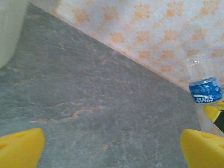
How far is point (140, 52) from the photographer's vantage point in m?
0.55

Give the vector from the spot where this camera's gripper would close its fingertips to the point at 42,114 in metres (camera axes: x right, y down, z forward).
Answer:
(-0.146, 0.030, 0.198)

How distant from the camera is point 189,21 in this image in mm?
429

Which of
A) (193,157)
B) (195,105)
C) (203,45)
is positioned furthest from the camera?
(195,105)

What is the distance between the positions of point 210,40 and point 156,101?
0.953ft

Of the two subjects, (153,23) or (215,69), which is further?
(215,69)

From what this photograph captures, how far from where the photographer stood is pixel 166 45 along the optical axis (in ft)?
1.70

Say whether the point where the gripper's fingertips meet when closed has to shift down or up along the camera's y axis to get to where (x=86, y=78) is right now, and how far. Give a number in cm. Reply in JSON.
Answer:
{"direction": "up", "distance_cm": 5.2}

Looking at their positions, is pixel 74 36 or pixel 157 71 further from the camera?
pixel 157 71

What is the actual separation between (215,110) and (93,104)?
0.30m

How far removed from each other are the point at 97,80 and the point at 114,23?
198 millimetres

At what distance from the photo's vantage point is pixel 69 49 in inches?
15.75

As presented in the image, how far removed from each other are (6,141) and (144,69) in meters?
0.57

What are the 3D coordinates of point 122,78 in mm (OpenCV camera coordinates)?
(44, -22, 487)

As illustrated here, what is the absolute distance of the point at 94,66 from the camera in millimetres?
432

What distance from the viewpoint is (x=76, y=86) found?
14.38 inches

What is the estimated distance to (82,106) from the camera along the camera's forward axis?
1.163 feet

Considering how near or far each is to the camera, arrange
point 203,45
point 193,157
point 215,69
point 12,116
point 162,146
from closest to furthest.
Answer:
1. point 193,157
2. point 12,116
3. point 162,146
4. point 203,45
5. point 215,69

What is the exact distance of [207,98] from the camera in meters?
0.32

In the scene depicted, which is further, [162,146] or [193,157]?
[162,146]

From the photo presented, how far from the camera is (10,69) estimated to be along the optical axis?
0.948 ft

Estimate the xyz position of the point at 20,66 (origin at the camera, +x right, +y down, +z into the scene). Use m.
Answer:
(-0.199, -0.039, 0.304)

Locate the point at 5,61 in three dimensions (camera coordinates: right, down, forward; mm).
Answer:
(-223, -47, 289)

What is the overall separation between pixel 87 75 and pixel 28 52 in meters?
0.16

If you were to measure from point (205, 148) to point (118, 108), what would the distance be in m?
0.35

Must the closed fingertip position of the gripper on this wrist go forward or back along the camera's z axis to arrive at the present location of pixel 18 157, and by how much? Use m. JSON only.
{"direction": "back", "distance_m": 0.024}

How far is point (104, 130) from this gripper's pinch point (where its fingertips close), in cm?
28.5
